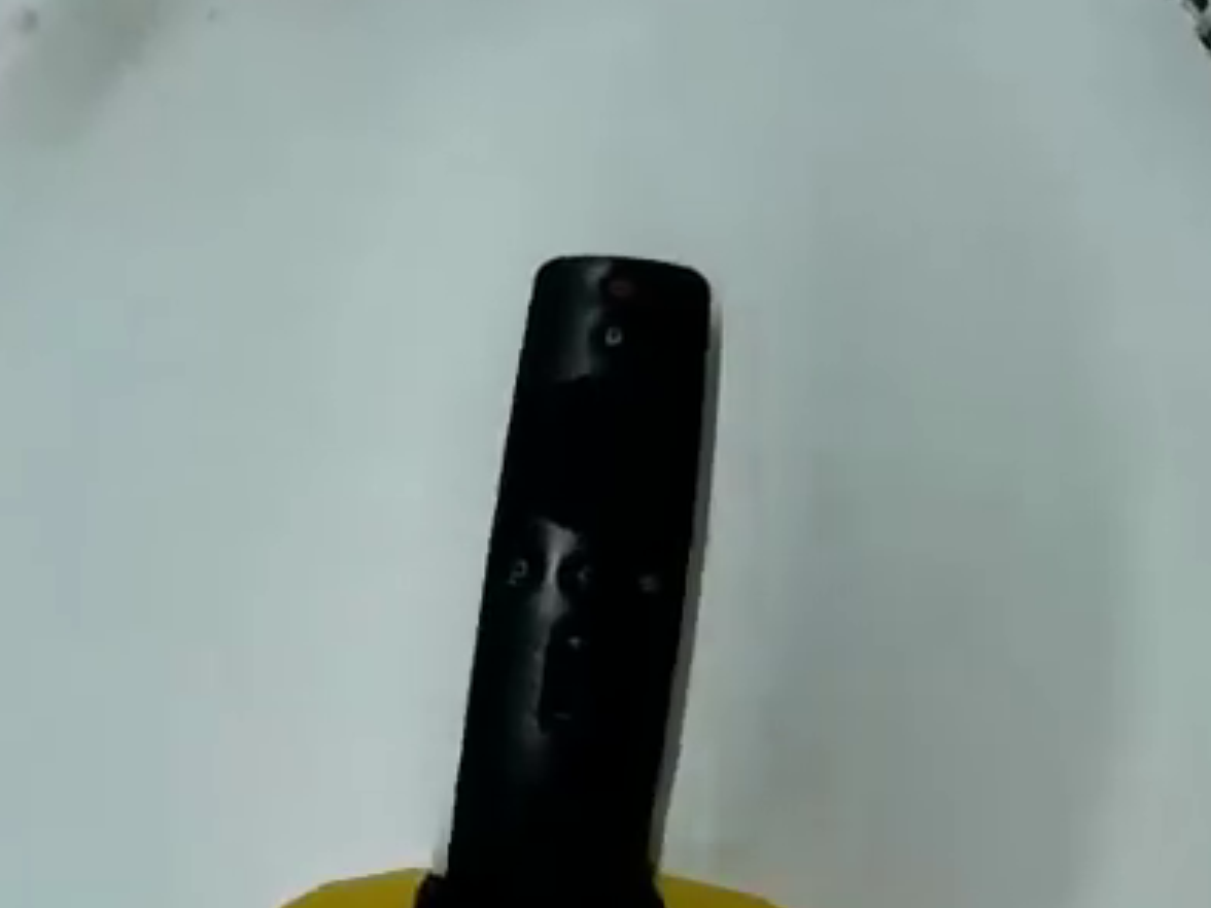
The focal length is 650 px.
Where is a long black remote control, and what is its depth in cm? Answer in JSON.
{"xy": [600, 458], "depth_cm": 11.2}
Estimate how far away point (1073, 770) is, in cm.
10.9
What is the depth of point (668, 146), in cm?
13.9
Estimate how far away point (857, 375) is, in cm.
12.7
